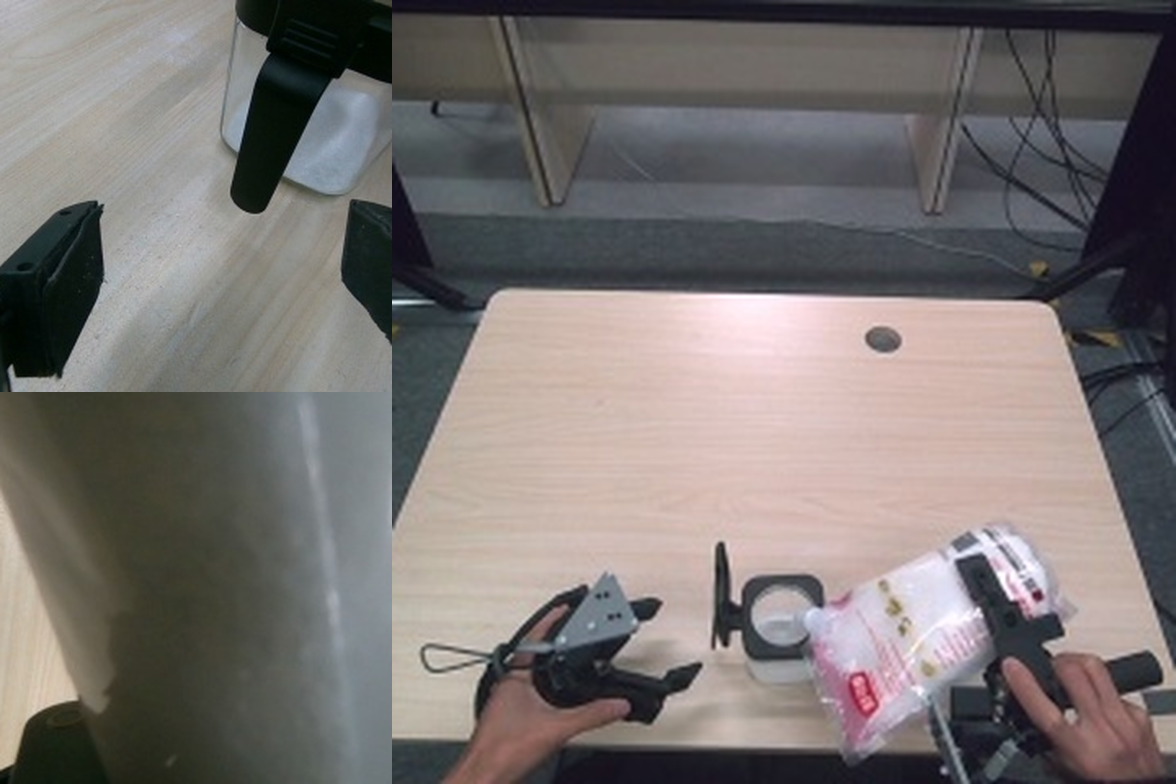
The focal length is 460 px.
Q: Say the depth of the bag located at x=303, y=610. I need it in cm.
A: 5.0 cm
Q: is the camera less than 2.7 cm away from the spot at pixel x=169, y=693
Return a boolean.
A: false
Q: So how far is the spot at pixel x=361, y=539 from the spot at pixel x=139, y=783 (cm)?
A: 4.2 cm
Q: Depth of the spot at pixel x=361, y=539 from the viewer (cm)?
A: 4.9 cm
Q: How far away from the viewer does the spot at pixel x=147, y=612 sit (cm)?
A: 5.5 cm
